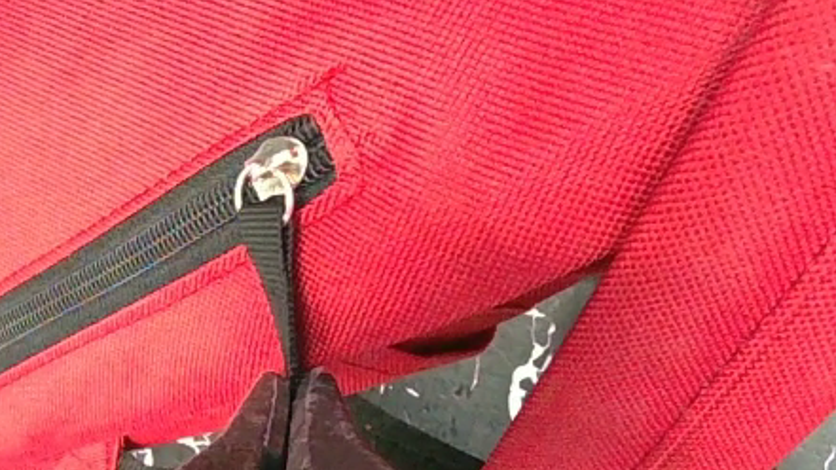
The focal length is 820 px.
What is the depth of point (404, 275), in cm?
15.3
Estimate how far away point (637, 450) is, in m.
0.141
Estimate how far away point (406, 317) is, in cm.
15.8
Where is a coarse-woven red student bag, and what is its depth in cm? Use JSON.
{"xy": [723, 67], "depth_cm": 12.0}
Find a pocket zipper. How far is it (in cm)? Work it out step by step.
Location: (182, 232)
Opposite edges: (93, 240), (128, 305)
Span in the image = sqrt((128 - 93)^2 + (305 - 240)^2) = 74 px
Real span: about 1.6 cm
Distance = focal length * real span / span in the image = 820 * 1.6 / 74 = 17.7 cm
